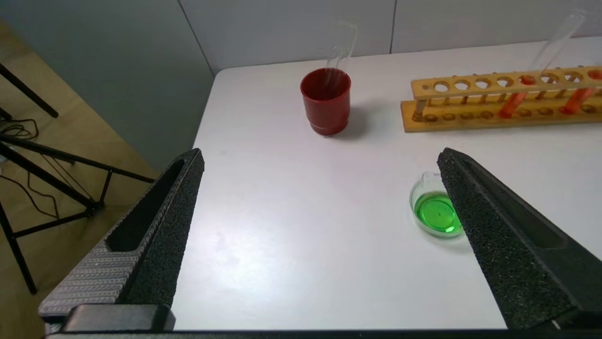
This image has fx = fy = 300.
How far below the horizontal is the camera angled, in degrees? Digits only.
55
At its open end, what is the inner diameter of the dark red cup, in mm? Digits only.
75
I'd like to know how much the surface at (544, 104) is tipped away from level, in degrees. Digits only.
6
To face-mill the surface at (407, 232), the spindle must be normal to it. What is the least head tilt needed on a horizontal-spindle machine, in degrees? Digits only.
90
